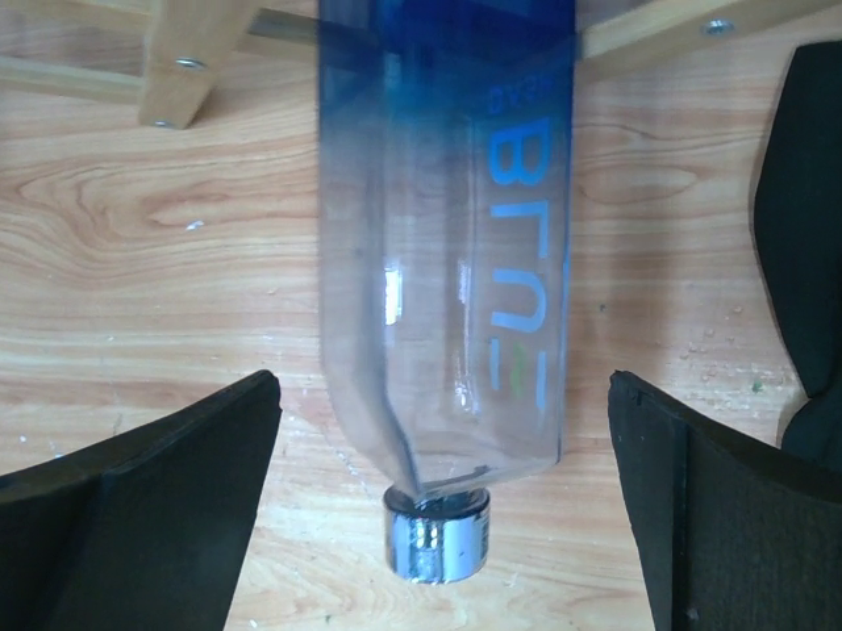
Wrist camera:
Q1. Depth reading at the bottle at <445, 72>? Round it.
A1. 15 centimeters

